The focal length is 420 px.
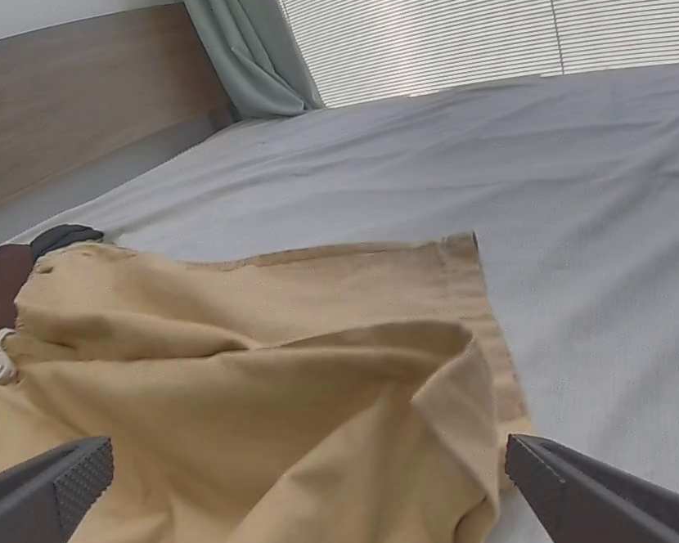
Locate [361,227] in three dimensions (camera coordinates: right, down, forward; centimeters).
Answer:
(2.2, -4.2, 41.2)

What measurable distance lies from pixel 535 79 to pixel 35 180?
3.998ft

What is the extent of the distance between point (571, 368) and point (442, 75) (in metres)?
1.086

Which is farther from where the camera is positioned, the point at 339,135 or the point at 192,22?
the point at 192,22

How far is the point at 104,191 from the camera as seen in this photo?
105.0cm

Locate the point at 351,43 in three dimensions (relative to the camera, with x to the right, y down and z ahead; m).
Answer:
(0.042, -0.669, 1.145)

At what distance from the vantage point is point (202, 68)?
50.39 inches

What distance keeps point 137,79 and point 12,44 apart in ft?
1.238

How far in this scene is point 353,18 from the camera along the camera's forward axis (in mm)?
1102

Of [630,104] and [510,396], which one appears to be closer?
[510,396]

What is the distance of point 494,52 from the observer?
1.003 m

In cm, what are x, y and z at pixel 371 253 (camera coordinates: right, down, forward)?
(2.7, -1.4, 34.8)

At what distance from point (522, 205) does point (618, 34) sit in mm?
889

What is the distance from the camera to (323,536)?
125 mm

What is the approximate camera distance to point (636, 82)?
2.054 feet

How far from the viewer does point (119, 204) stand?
31.40 inches

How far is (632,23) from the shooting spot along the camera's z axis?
2.681 ft

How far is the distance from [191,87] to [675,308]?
1.394m

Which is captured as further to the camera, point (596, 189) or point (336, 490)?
point (596, 189)

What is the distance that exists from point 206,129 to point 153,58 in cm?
29.2

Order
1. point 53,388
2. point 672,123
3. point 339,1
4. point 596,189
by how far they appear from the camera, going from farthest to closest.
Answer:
point 339,1 > point 672,123 > point 596,189 > point 53,388

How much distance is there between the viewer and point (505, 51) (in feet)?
3.241

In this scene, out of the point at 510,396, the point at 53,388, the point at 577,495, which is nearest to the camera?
the point at 577,495
